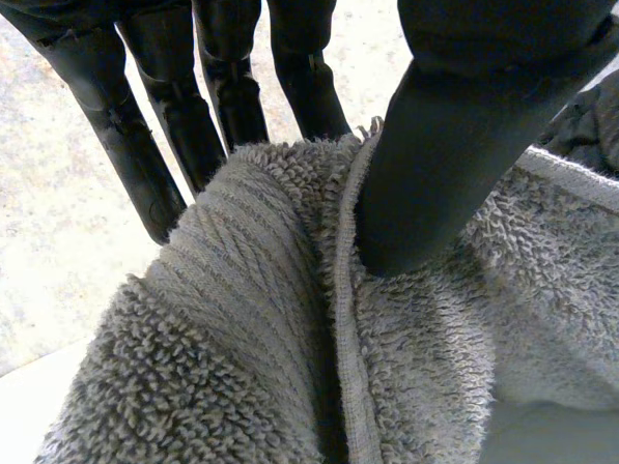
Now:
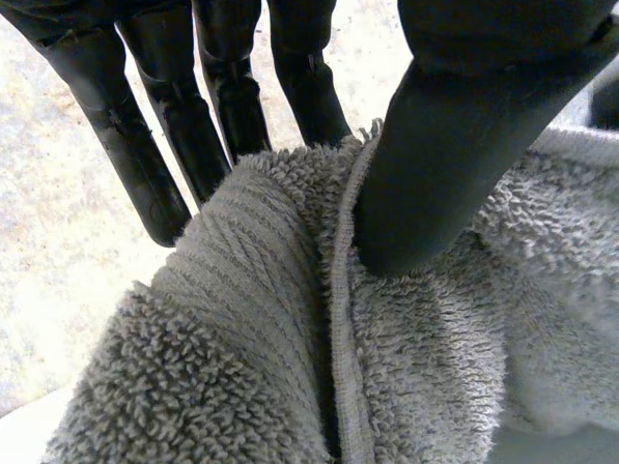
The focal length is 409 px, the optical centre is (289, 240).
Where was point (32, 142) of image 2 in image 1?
[15, 105]
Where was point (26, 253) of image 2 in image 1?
[12, 219]
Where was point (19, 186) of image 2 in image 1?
[3, 151]
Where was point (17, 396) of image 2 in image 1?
[8, 360]
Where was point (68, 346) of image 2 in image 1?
[58, 312]
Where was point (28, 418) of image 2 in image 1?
[20, 381]
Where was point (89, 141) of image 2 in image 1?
[74, 105]
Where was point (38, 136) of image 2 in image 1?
[21, 99]
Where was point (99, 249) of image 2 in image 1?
[86, 215]
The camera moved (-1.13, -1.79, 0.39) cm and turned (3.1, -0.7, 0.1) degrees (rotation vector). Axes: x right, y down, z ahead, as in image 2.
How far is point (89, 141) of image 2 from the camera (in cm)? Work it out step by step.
In image 1: (74, 105)
Lens distortion: small
Without the rotation = (74, 105) rotated by (-3.1, 0.7, -0.1) degrees = (84, 130)
Shift in y = 130 − 141 = -11 px
Pixels from centre = 130 − 240 = -110 px
Depth = (focal length × move down − pixels from centre × move ahead) / shift = (409 × (-1.79) − (-110) × 0.39) / (-11) = (-732.11 − (-42.9)) / (-11) = -689.21 / (-11) = 62.7 cm
